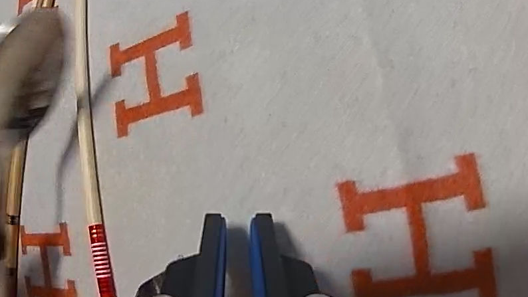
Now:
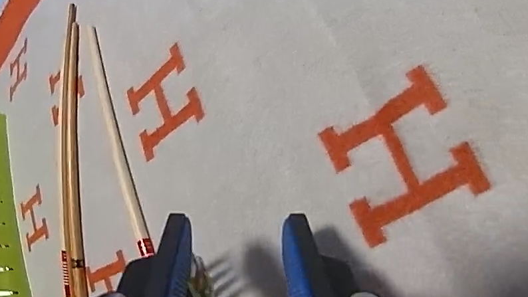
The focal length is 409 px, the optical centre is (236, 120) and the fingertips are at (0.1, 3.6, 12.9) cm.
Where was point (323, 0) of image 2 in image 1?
[382, 34]
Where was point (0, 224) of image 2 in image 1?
out of view
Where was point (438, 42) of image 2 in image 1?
[495, 137]
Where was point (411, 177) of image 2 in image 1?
[424, 263]
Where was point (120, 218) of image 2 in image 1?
[69, 188]
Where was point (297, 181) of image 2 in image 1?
[298, 226]
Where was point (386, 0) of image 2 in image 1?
[453, 65]
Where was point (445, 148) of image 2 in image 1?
[469, 248]
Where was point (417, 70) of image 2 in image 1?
[468, 157]
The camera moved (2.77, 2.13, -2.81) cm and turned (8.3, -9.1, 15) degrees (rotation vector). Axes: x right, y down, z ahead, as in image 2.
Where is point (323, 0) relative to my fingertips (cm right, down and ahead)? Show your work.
In image 1: (382, 34)
Lens distortion: small
With the camera's turn undone = (382, 34) rotated by (-8.3, 9.1, -15) degrees = (433, 46)
Disparity in x = 433 − 323 = 110 px
Pixels from centre = 433 − 236 = 197 px
Depth = (focal length × move right − pixels from centre × move ahead) ÷ disparity = (409 × 2.77 − 197 × (-2.81)) ÷ 110 = (1132.93 − (-553.57)) ÷ 110 = 1686.5 ÷ 110 = 15.3 cm
Right of the camera ≈ 3.4 cm
Down from the camera ≈ -4.7 cm
Offset = (right, down, depth) − fingertips = (3.4, -4.7, 15.3) − (0.1, 3.6, 12.9) = (3.3, -8.3, 2.4) cm
If I closed now, would that point be between the fingertips? no
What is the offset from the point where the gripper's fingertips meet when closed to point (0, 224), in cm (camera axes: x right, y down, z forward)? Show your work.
In image 1: out of view, so can't triangulate
Depth ≈ 29.9 cm
Right of the camera ≈ -20.1 cm
Down from the camera ≈ 8.9 cm
Offset = (right, down, depth) − fingertips = (-20.1, 8.9, 29.9) − (0.1, 3.6, 12.9) = (-20.2, 5.3, 17.0) cm
If I closed now, would that point be between the fingertips? no
